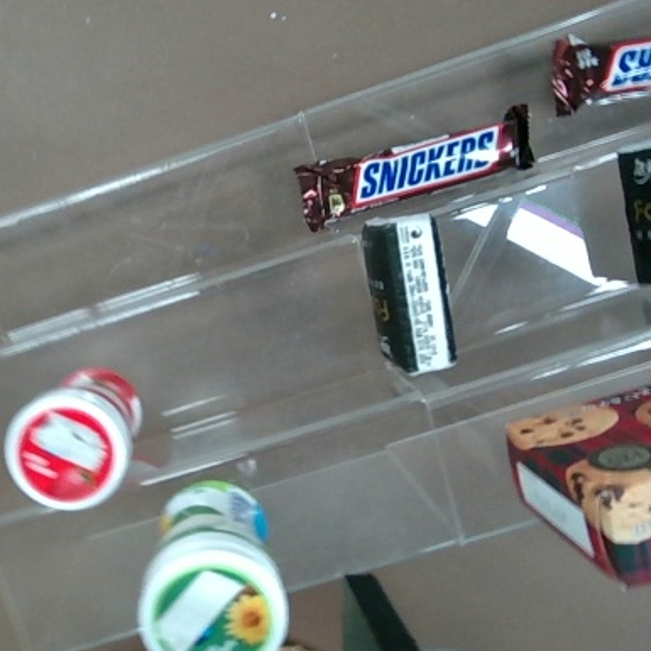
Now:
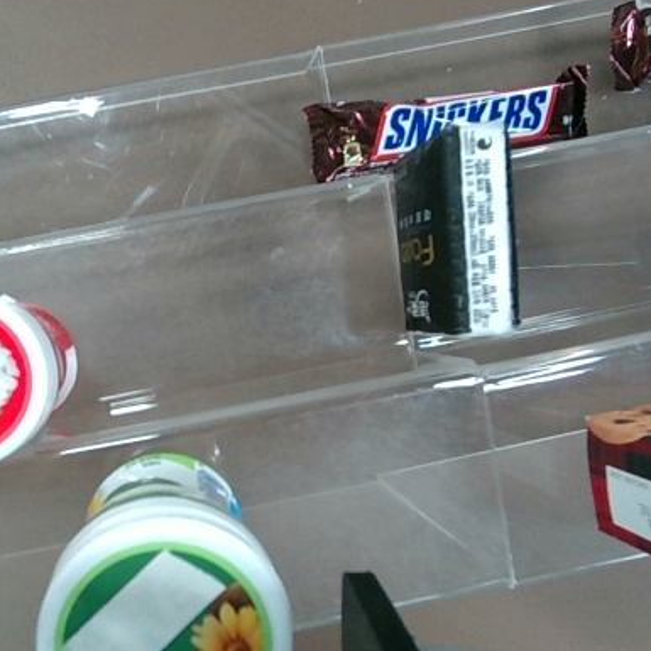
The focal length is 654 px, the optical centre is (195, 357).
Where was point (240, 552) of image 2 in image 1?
[250, 565]
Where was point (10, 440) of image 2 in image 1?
[106, 488]
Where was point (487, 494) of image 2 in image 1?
[439, 484]
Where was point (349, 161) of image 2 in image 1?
[334, 209]
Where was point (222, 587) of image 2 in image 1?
[240, 586]
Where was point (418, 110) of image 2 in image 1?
[386, 163]
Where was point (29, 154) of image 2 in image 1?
[80, 228]
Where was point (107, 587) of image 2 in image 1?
[176, 591]
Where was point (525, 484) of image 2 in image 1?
[467, 473]
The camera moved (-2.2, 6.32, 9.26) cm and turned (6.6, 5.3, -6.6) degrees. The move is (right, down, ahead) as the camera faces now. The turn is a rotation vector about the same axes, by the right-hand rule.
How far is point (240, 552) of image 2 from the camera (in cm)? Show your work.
Same point in image 1: (250, 565)
Lens distortion: small
With the camera's turn undone = (250, 565) rotated by (-6.6, -5.3, 6.6) degrees = (161, 653)
Shift in y = 653 - 552 = 101 px
Pixels from centre = 653 - 357 = 296 px
Depth = (focal length · move down - pixels from centre · move ahead) / shift = (654 · 6.32 - 296 · 9.26) / 101 = (4133.28 - 2740.96) / 101 = 1392.32 / 101 = 13.8 cm
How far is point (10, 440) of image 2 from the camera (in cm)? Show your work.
Same point in image 1: (106, 488)
Lens distortion: small
With the camera's turn undone = (106, 488) rotated by (-6.6, -5.3, 6.6) degrees = (20, 556)
Shift in y = 556 - 440 = 116 px
Pixels from centre = 556 - 357 = 199 px
Depth = (focal length · move down - pixels from centre · move ahead) / shift = (654 · 6.32 - 199 · 9.26) / 116 = (4133.28 - 1842.74) / 116 = 2290.54 / 116 = 19.7 cm
